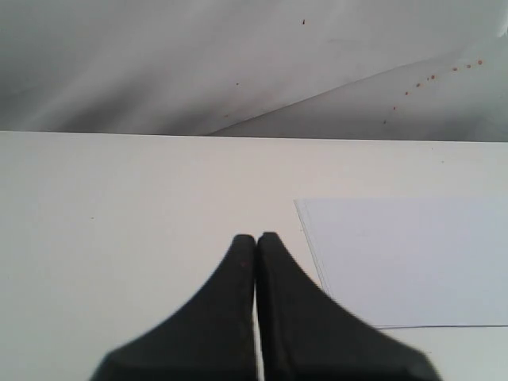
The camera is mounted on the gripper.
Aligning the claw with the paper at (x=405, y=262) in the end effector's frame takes 16.8 centimeters right and 17.4 centimeters down.
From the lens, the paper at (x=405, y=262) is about 43.7 centimeters away.
